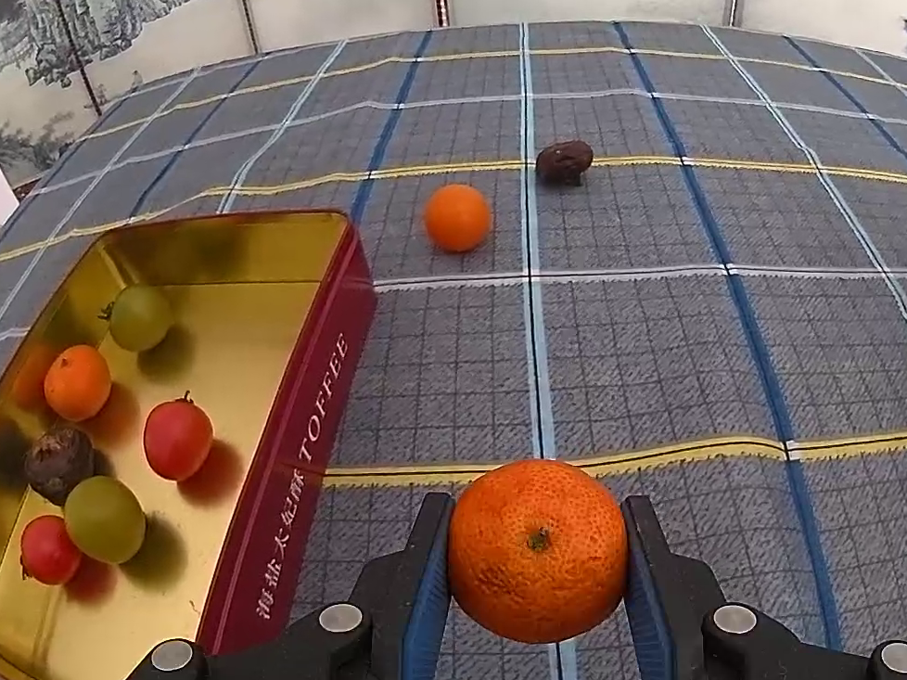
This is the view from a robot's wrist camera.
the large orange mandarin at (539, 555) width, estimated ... 0.032 meters.
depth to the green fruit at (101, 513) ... 0.169 meters.
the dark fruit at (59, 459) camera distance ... 0.192 meters.
